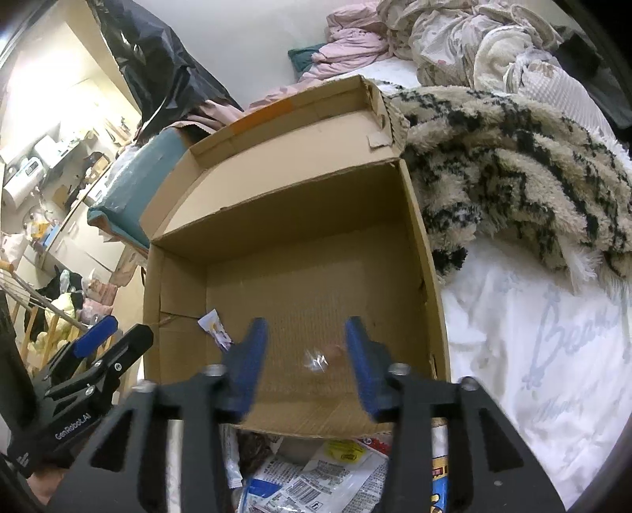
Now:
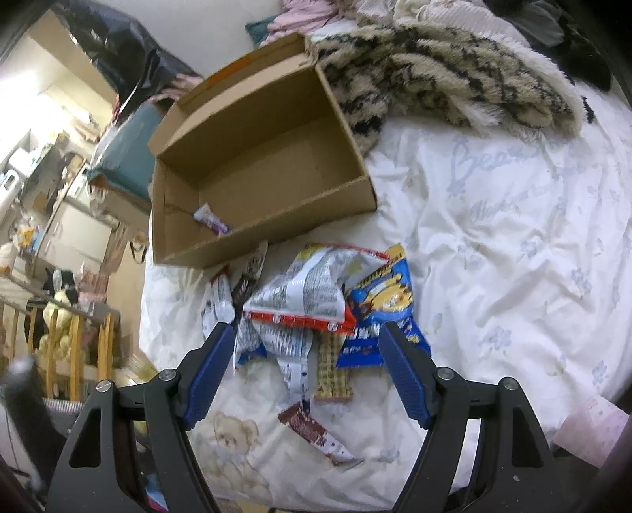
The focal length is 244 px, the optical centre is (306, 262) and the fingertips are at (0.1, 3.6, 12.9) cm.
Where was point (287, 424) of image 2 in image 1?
out of view
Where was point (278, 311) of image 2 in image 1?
out of view
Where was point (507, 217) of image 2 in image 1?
[568, 420]
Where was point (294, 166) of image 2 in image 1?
[337, 295]
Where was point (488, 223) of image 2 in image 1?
[548, 426]
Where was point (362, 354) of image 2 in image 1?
out of view
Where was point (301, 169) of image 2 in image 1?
[347, 302]
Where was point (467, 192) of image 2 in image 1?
[542, 386]
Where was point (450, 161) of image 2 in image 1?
[536, 333]
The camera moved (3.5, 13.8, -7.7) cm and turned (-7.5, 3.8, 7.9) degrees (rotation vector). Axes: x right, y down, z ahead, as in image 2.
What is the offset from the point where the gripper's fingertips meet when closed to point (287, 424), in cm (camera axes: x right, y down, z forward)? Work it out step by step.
In image 1: out of view, so can't triangulate
Estimated depth: about 18.0 cm
Right of the camera: about -1.7 cm
Down from the camera: about 14.3 cm
Offset = (right, down, depth) - fingertips = (-1.7, 14.3, 18.0) - (0.1, 3.6, 12.9) = (-1.8, 10.7, 5.1) cm
Would closing now pinch that exact spot? no
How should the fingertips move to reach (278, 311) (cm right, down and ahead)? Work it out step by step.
In image 1: out of view, so can't triangulate
Estimated depth: about 19.8 cm
Right of the camera = (x - centre x) * depth / focal length = (278 - 306) * 19.8 / 244 = -2.3 cm
Down from the camera = (y - centre y) * depth / focal length = (311 - 262) * 19.8 / 244 = 4.0 cm
Offset = (right, down, depth) - fingertips = (-2.3, 4.0, 19.8) - (0.1, 3.6, 12.9) = (-2.4, 0.4, 6.9) cm
Would closing now pinch that exact spot? no
